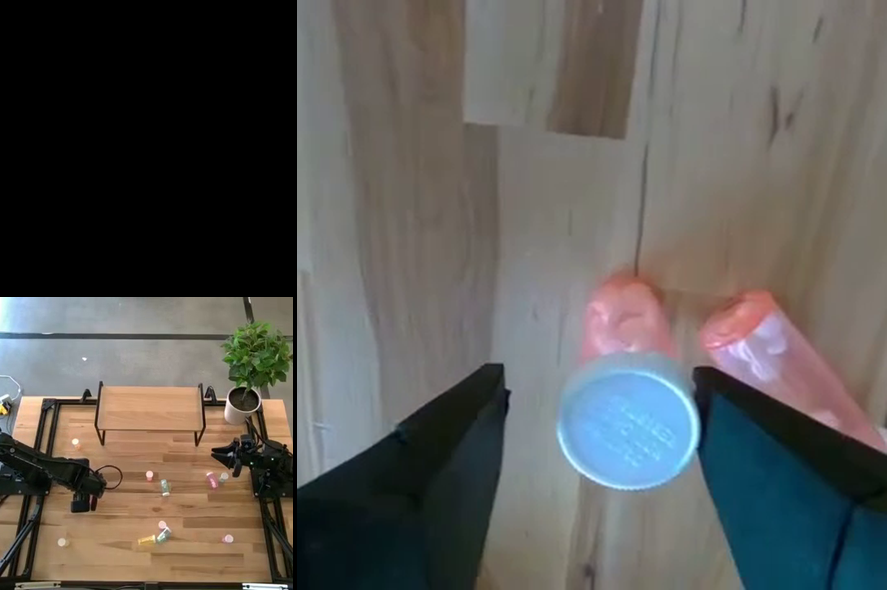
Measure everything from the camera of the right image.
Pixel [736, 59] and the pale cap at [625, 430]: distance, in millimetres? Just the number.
98

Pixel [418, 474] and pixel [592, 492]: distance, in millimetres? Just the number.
128

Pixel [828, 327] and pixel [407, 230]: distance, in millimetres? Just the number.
125

